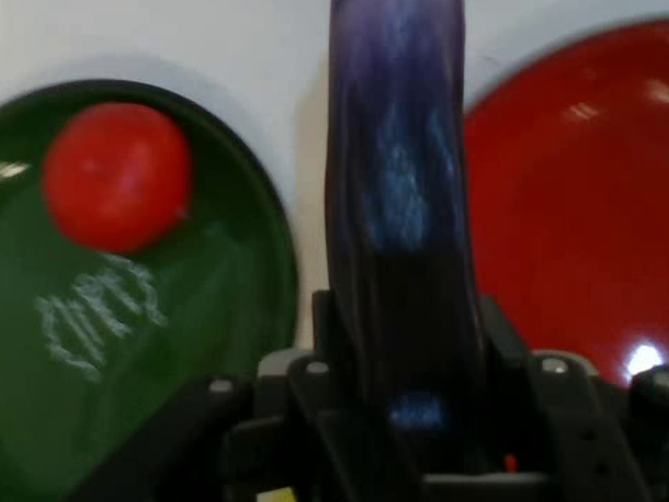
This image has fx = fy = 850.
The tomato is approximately 6.9 centimetres in width.
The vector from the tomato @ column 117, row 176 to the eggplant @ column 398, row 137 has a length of 25.0 centimetres.
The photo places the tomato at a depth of 38.7 centimetres.
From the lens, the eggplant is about 15.3 centimetres away.
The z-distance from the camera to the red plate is 38.9 centimetres.
